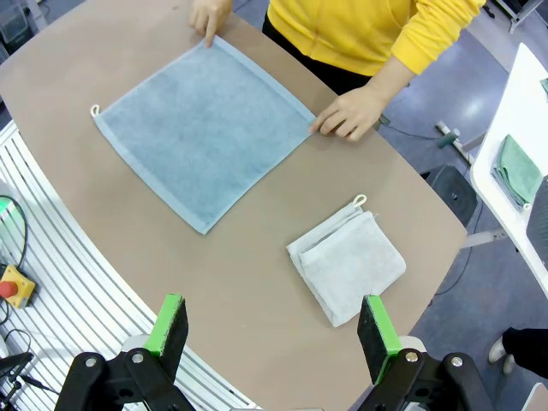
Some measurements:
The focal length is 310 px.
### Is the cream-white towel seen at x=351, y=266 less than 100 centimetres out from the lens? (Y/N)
Y

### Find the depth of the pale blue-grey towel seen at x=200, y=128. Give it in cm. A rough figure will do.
~59 centimetres

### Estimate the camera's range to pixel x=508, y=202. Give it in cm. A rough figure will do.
~73 centimetres

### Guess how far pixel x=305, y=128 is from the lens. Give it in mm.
~637 millimetres

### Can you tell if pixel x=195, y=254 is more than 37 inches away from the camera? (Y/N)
N

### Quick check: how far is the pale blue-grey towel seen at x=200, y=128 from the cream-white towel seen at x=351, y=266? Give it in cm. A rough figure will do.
~40 centimetres

